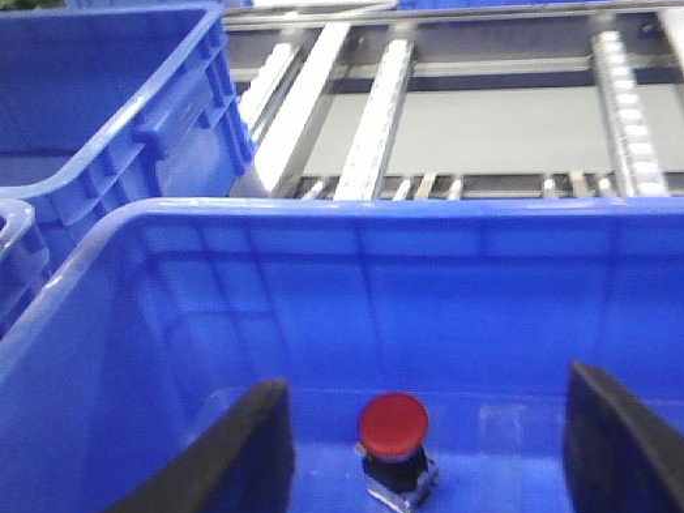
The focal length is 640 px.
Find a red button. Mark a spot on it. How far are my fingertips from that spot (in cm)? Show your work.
Where the fingertips would meet: at (426, 419), depth ~ 11.7 cm
Red button: at (393, 426), depth ~ 33.3 cm
Ahead = object depth - fingertip depth = 33.3 - 11.7 = 21.6 cm
Right of the fingertips ~ -1.6 cm
Down from the fingertips ~ 6.2 cm
Total distance = sqrt(ahead**2 + right**2 + down**2) = sqrt(21.6**2 + (-1.6)**2 + 6.2**2) = 22.5 cm
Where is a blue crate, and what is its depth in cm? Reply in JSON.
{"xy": [120, 115], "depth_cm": 44.3}
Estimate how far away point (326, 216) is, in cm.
34.0
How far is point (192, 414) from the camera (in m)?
0.425
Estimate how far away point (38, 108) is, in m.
0.690
